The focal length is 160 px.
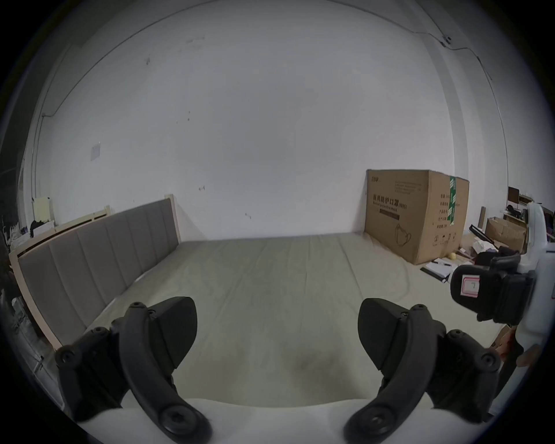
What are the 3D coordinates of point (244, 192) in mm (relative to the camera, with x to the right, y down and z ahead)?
(-230, -213, 1122)

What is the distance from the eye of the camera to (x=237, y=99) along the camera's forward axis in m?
0.935

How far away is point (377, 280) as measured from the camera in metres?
0.591

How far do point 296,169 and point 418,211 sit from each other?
2.662 ft

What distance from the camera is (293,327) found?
0.422 m

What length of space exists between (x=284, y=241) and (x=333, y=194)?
497 millimetres

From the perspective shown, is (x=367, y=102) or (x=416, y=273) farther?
(x=367, y=102)

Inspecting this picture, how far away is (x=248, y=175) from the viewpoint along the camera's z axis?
109.2cm

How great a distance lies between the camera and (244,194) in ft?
3.688

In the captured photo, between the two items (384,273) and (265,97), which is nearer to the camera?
(384,273)

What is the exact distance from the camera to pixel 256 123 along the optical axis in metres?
0.996

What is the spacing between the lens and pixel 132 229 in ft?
2.103

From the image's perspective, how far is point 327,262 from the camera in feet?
2.593

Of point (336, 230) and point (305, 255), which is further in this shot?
point (336, 230)

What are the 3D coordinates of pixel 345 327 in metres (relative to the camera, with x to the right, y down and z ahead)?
(0.202, 0.312, 0.397)

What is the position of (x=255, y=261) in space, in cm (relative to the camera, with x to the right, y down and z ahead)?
(-11.6, 20.2, 84.2)

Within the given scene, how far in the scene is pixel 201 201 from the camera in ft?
3.672

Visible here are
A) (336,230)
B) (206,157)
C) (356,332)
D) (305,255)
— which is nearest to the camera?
(356,332)

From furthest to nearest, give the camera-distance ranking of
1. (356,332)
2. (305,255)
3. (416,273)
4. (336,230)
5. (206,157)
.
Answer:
(336,230), (206,157), (305,255), (416,273), (356,332)

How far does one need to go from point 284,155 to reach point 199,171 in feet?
2.040

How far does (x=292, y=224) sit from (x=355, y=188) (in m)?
0.557

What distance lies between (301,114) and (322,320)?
1197 millimetres

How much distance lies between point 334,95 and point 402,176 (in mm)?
778
